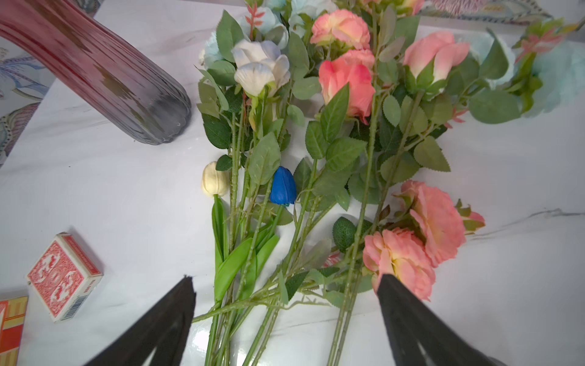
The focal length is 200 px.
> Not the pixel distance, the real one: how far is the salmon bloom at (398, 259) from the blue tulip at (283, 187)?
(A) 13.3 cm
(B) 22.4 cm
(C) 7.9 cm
A
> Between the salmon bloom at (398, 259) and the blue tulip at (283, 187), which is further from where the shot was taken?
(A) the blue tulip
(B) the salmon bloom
A
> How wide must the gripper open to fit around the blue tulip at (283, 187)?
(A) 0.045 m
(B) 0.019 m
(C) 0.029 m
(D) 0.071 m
C
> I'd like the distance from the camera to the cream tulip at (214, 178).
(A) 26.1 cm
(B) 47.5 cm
A
